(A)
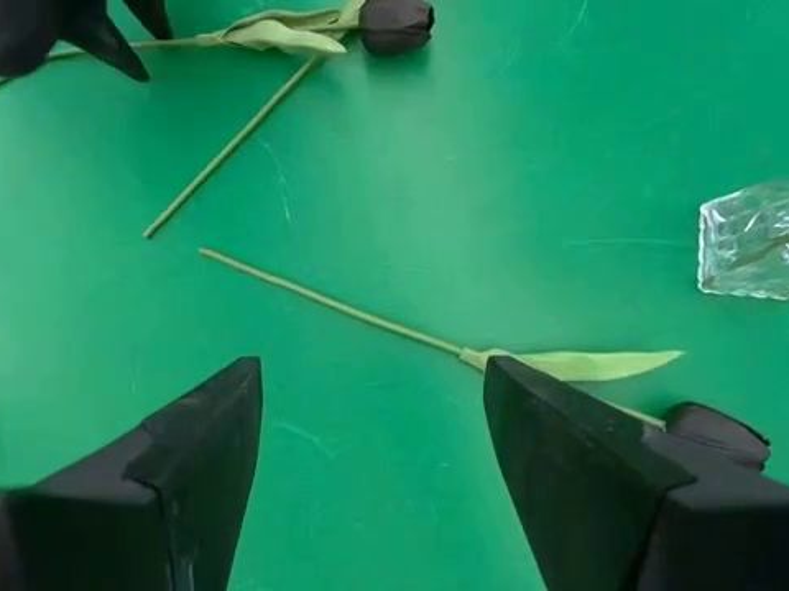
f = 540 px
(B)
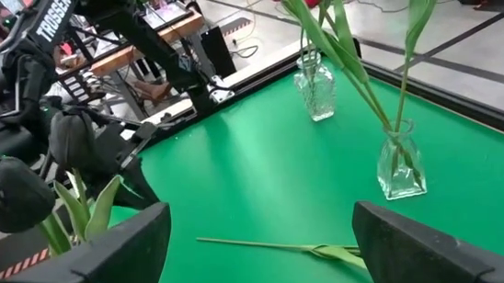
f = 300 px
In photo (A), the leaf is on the right.
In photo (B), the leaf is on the left.
